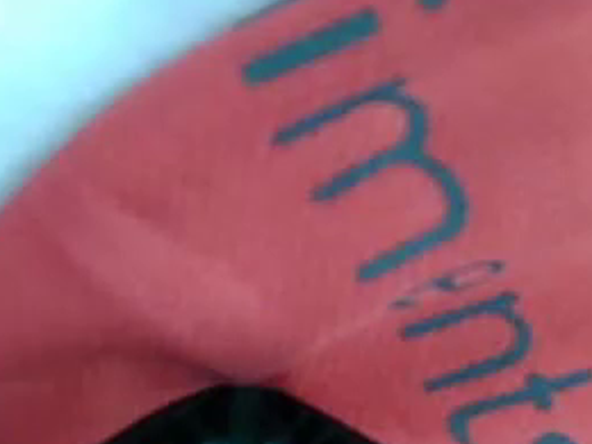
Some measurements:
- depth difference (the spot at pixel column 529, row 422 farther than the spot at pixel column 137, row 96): 2.1 centimetres
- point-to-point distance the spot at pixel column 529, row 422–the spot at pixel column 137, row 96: 6.9 centimetres
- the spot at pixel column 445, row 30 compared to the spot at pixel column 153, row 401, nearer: the spot at pixel column 445, row 30
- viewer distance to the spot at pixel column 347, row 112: 11.6 centimetres
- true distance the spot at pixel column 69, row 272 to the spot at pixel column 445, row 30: 5.2 centimetres
